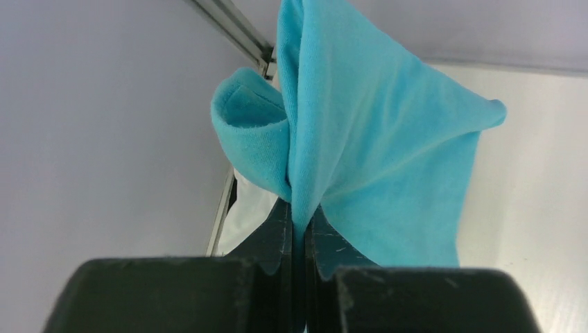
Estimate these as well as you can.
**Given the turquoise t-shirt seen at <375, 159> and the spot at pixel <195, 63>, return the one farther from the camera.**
spot at pixel <195, 63>

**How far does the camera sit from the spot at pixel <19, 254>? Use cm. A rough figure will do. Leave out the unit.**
28

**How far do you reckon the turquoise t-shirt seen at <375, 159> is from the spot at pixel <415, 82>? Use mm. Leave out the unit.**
57

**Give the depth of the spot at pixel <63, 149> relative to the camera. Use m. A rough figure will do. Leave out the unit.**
0.29

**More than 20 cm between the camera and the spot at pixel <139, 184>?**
Yes

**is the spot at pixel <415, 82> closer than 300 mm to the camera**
Yes

